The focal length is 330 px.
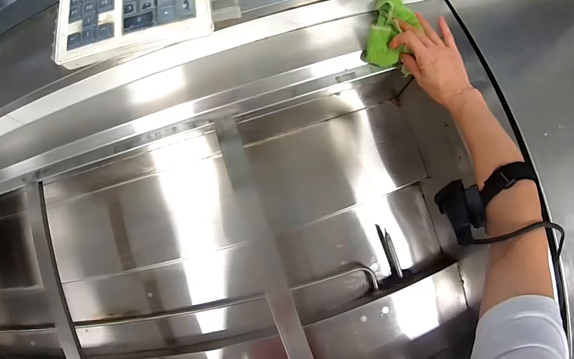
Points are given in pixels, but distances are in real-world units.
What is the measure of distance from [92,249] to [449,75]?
84.9 cm

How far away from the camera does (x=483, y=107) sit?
35.7 centimetres

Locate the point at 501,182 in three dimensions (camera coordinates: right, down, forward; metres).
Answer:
(0.217, 0.012, 0.288)

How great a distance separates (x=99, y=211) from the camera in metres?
0.719

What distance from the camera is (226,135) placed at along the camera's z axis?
442 mm

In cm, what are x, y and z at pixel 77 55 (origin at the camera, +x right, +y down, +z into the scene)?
(-23.4, -13.1, 29.9)

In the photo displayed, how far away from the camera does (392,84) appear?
607 millimetres

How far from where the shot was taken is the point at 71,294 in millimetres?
758

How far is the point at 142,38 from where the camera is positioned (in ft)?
1.012

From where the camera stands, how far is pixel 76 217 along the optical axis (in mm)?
733

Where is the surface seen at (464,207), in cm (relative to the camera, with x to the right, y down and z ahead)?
(18.0, 3.5, 30.6)

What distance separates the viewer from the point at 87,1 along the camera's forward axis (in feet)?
0.975

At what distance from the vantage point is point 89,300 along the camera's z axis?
30.25 inches
